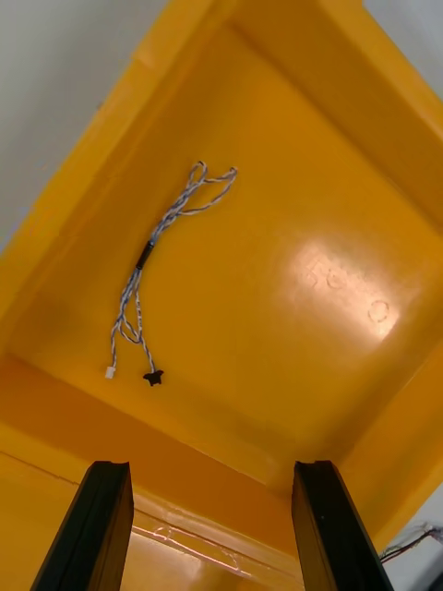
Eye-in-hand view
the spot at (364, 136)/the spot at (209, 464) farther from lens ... the spot at (209, 464)
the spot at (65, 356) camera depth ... 26.4 centimetres
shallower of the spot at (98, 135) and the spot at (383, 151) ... the spot at (98, 135)
